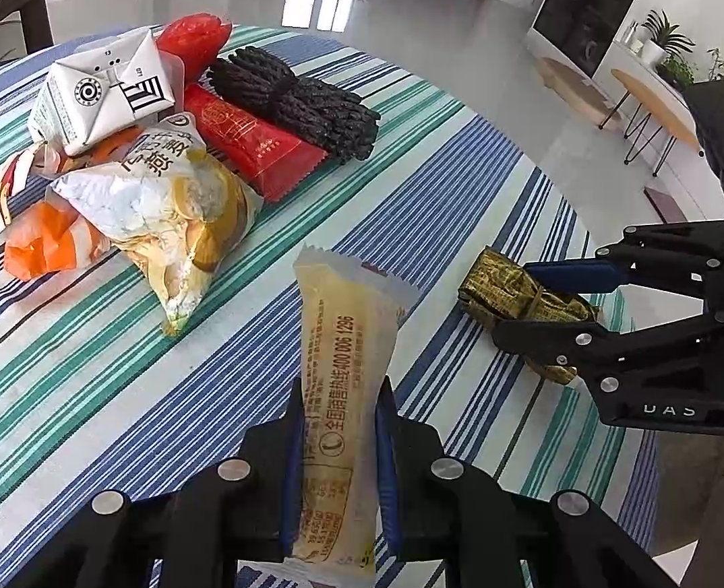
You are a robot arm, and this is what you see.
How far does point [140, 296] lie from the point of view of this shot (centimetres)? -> 16.9
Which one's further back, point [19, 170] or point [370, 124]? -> point [370, 124]
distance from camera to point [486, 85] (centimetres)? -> 160.2
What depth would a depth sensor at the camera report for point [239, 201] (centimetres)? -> 17.4
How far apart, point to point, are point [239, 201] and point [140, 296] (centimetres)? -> 6.3
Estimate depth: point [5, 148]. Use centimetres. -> 19.8
